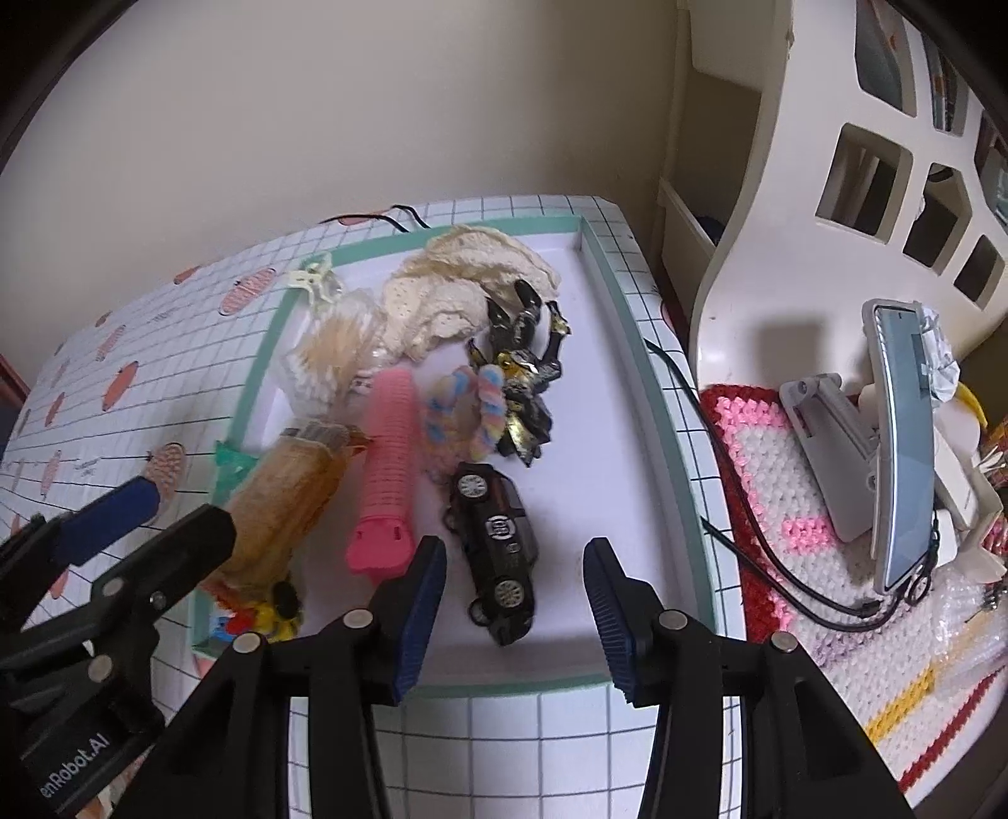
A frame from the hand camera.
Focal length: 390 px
(1) i need the depth for the crochet mat at (807, 530)
Roughly is fine. Reply in plain English.
Solution: Approximately 17 cm.
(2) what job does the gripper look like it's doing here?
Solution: picking small items from a tray
(3) The pastel scrunchie at (467, 404) — depth? Roughly is fine. Reply in plain English.
Solution: That's 17 cm.
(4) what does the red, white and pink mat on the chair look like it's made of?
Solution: crocheted yarn
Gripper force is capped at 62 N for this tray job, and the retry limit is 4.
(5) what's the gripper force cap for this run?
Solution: The gripper force cap is 62 N.
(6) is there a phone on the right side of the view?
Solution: Yes, there's a phone propped up on the right.
